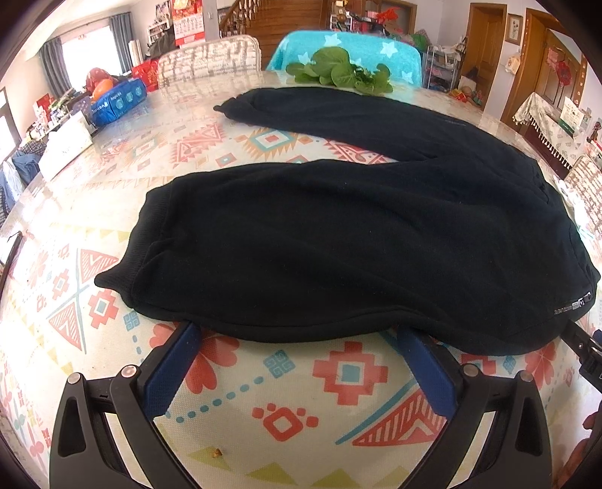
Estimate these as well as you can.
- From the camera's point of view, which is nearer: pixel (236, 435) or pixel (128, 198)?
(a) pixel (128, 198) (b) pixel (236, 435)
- b
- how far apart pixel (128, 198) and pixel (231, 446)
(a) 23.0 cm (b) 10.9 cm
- a
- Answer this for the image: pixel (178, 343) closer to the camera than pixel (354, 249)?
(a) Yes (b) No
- a
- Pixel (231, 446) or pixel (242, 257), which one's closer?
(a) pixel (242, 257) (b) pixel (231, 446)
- b
